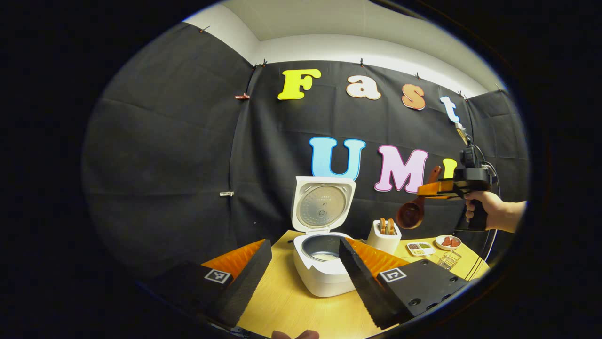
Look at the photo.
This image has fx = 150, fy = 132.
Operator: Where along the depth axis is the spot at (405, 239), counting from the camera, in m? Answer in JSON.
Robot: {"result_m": 0.697}
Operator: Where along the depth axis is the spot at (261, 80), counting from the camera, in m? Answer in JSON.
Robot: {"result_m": 0.909}
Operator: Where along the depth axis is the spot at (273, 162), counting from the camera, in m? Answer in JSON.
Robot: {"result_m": 0.896}
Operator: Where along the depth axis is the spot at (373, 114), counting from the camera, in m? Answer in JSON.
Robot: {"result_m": 0.786}
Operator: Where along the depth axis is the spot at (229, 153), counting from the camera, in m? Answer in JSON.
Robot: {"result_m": 0.877}
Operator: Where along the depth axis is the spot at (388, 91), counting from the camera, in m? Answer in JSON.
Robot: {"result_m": 0.748}
